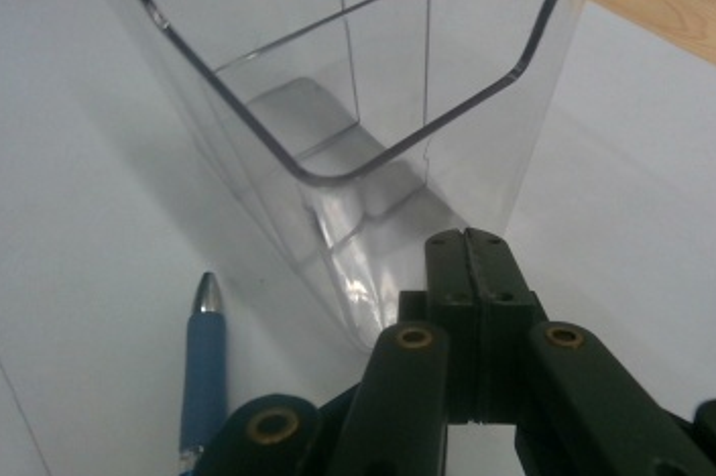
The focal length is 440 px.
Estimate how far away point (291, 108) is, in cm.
19.4
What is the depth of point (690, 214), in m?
0.168
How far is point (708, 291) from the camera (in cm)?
15.2
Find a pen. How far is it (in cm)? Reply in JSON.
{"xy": [202, 411], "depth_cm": 12.0}
